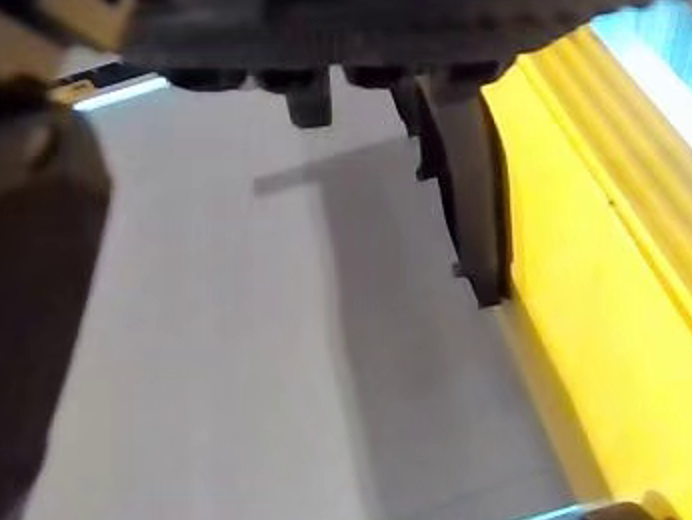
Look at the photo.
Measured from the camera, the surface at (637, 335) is 32.3 cm away.
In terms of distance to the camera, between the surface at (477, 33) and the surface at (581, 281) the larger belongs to the surface at (581, 281).
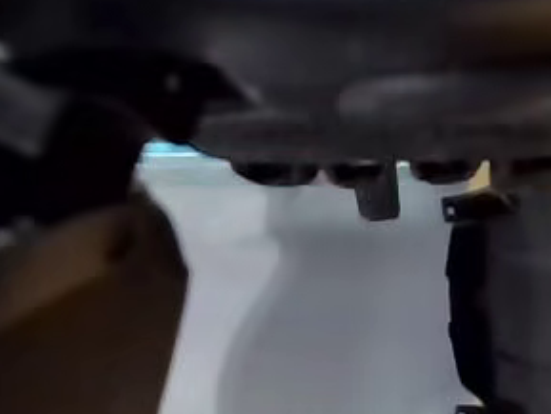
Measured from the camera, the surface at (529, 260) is 25.1 cm away.
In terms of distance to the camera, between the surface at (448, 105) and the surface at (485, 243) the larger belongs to the surface at (485, 243).
